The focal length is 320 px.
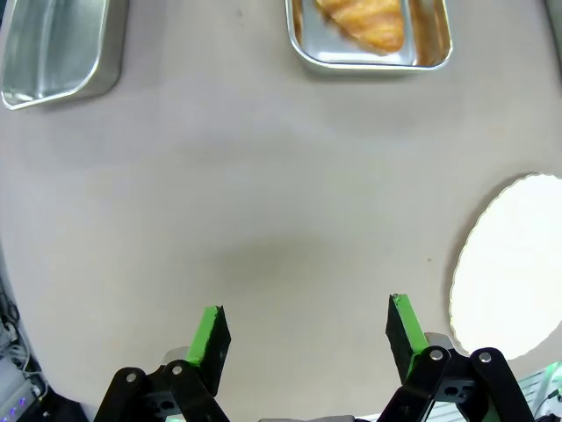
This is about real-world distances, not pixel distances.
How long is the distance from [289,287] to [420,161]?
164mm

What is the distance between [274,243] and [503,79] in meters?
0.284

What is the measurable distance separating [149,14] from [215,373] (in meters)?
0.297

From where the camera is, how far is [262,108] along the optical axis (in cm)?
25.6

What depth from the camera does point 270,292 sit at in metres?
0.284

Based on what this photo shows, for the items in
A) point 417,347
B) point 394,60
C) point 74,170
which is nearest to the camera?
point 417,347

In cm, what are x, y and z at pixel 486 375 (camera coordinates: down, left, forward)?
(5.0, -6.4, 7.6)

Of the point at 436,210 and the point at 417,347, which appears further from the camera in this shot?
the point at 436,210

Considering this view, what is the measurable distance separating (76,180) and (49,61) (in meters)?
0.137

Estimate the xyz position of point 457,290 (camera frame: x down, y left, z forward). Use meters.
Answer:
(0.072, -0.171, 0.272)

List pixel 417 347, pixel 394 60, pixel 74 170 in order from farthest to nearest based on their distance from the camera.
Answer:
1. pixel 74 170
2. pixel 394 60
3. pixel 417 347

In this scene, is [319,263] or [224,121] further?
[319,263]

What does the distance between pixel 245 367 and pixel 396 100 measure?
0.293 metres

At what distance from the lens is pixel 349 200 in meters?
0.269

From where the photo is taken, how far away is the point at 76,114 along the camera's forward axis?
25.6 centimetres

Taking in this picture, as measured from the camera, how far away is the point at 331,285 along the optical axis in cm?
28.3

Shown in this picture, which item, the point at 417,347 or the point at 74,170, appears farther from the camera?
the point at 74,170

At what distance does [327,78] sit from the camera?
25.2cm

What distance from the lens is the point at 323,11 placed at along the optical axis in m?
0.238

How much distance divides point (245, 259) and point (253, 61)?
17.2 cm

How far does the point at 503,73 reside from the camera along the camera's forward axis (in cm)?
24.5

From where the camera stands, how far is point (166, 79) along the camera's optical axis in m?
0.251

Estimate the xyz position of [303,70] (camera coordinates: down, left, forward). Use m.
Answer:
(-0.122, -0.019, 0.250)
